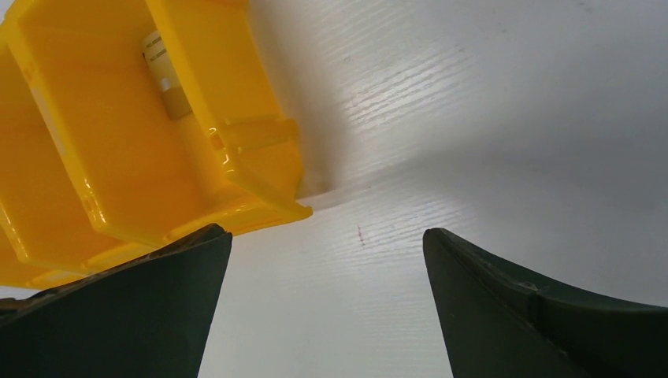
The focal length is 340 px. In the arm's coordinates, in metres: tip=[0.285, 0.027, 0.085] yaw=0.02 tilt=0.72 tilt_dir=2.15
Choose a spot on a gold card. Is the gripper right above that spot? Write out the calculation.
Gold card: at (167, 79)
Going straight down, the gripper lands at: (379, 185)
Error right in the image: about -0.162 m
Error up in the image: about 0.065 m
Image right, in the arm's axes = (cos(yaw), sin(yaw)) = (cos(0.02), sin(0.02)) = (1.000, 0.020)
Image up, in the arm's axes = (-sin(yaw), cos(yaw)) = (-0.020, 1.000)
Move = error right * image right + error up * image up = -0.162 * (1.000, 0.020) + 0.065 * (-0.020, 1.000) = (-0.163, 0.062) m
Goal = tip + move = (0.285, 0.027) + (-0.163, 0.062) = (0.122, 0.089) m
Distance to move = sqrt((-0.163)^2 + 0.062^2) = 0.174 m
Lined up (within 0.02 m)? 0.174 >= 0.02, so no
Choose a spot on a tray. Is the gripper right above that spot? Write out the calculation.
Tray: at (260, 157)
Going straight down, the gripper lands at: (379, 185)
Error right in the image: about -0.049 m
Error up in the image: about 0.023 m
Image right, in the arm's axes = (cos(yaw), sin(yaw)) = (cos(0.02), sin(0.02)) = (1.000, 0.020)
Image up, in the arm's axes = (-sin(yaw), cos(yaw)) = (-0.020, 1.000)
Move = error right * image right + error up * image up = -0.049 * (1.000, 0.020) + 0.023 * (-0.020, 1.000) = (-0.049, 0.022) m
Goal = tip + move = (0.285, 0.027) + (-0.049, 0.022) = (0.236, 0.049) m
Distance to move = sqrt((-0.049)^2 + 0.022^2) = 0.054 m
Lined up (within 0.02 m)? 0.054 >= 0.02, so no
